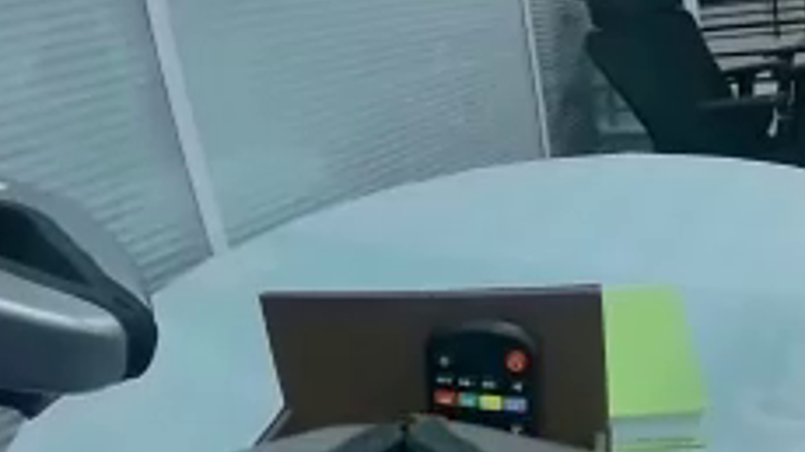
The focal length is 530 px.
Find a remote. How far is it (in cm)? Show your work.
Pixel: (477, 380)
Edge pixels: (425, 378), (537, 378)
Size in the image = 537 − 425 = 112 px
Physical size ≈ 4.4 cm
Depth = focal length × physical size ÷ size in the image = 530 × 4.4 ÷ 112 = 20.8 cm
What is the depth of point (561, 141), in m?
1.750
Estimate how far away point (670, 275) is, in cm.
48.2
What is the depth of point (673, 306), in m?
0.390
